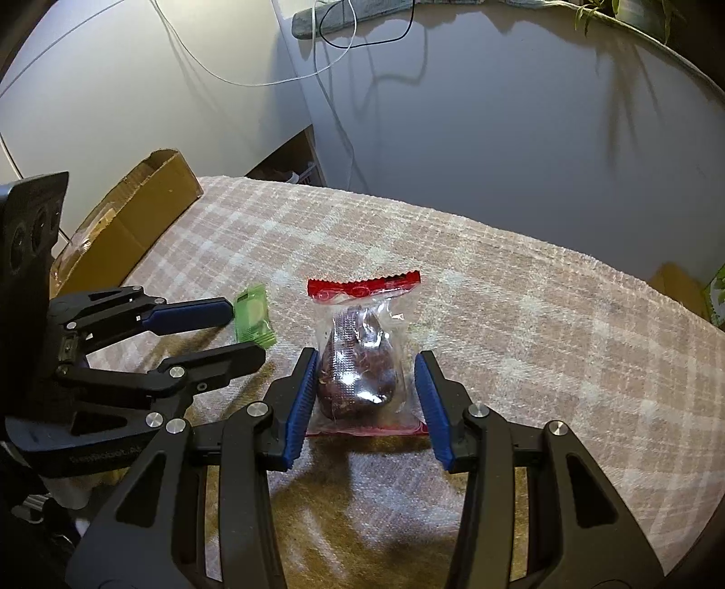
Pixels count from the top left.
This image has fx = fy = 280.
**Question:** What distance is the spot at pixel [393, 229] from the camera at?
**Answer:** ~0.179 meters

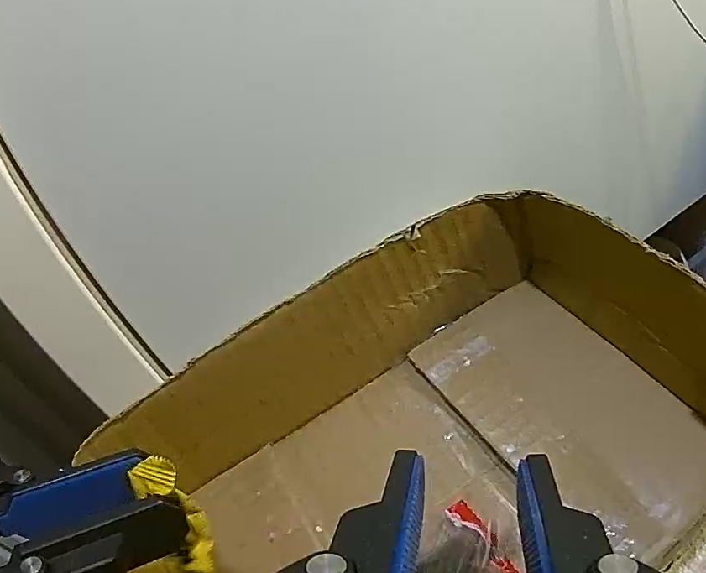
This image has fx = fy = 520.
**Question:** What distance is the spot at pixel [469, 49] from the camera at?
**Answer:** ~0.265 meters

